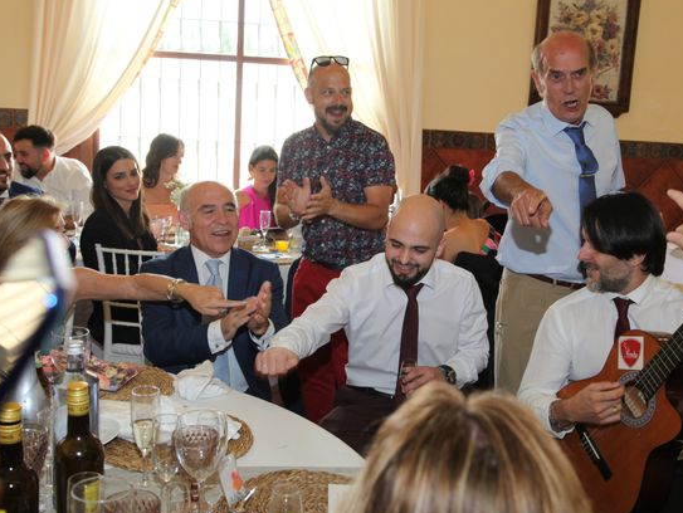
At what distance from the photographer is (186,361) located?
7.91ft

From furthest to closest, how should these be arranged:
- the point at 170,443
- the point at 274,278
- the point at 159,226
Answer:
the point at 159,226, the point at 274,278, the point at 170,443

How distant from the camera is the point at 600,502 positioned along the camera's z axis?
208 centimetres

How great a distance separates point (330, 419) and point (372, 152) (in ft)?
4.84

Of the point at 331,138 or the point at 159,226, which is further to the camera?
the point at 159,226

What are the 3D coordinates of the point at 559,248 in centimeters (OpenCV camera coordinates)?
(80, -3, 271)

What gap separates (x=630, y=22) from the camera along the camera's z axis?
6493 mm

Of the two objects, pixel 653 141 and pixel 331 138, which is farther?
pixel 653 141

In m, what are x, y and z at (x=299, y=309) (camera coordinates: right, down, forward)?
(-0.19, 0.25, 3.43)

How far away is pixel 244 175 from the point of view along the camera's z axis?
6.88m

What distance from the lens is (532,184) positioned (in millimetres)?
2760

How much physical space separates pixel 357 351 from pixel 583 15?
16.3 feet

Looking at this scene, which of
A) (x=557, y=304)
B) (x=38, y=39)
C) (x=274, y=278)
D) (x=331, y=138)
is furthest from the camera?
(x=38, y=39)

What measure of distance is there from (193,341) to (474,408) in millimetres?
1748

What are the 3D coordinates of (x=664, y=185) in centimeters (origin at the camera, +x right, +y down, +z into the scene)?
(301, -66, 685)

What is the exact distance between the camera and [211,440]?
1.30m

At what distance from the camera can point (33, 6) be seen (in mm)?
6145

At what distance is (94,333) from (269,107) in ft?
11.5

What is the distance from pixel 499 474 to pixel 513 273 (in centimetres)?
219

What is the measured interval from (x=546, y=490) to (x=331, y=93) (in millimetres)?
2932

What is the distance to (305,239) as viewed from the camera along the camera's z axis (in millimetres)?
3488

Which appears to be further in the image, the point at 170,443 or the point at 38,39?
the point at 38,39

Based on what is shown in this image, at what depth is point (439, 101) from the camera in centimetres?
660
